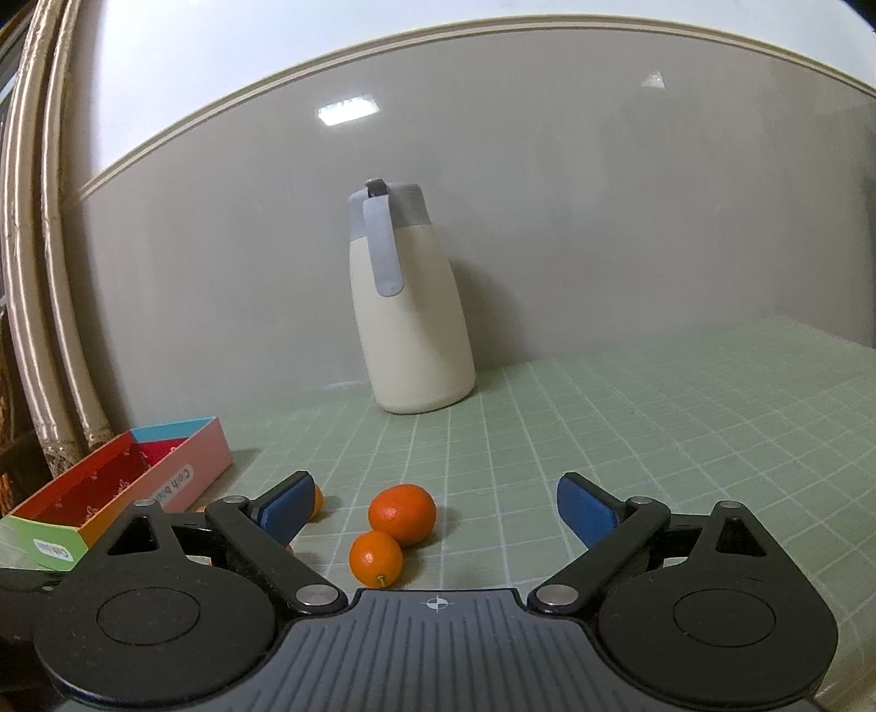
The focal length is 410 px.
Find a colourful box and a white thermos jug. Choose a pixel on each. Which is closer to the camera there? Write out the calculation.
Colourful box: pixel (168, 463), depth ~ 31.6 cm
White thermos jug: pixel (405, 295), depth ~ 42.5 cm
Depths: 31.6 < 42.5
Closer: colourful box
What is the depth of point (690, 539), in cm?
7.5
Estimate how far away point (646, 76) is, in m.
0.456
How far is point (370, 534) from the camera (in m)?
0.217
